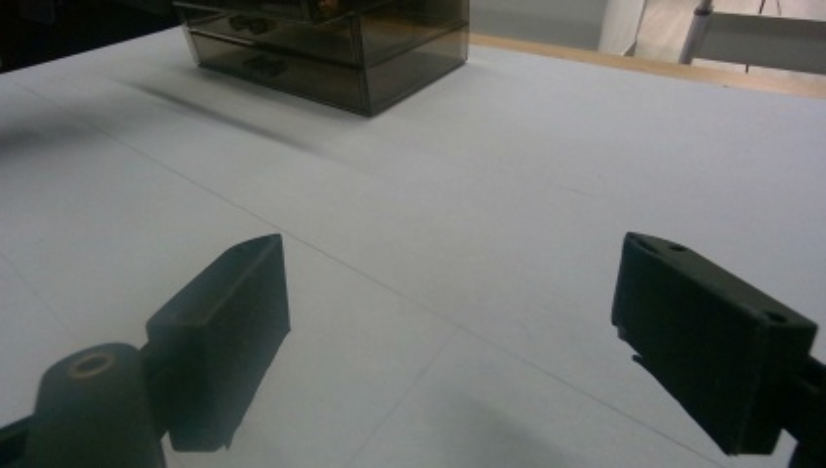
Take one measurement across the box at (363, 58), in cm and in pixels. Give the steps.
Physical size ≈ 25.8 cm
Edge pixels: (195, 58), (466, 58)
Apparent size = 466 − 195 = 271 px
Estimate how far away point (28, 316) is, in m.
0.179
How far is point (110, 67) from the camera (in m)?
0.422
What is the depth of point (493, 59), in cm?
38.1
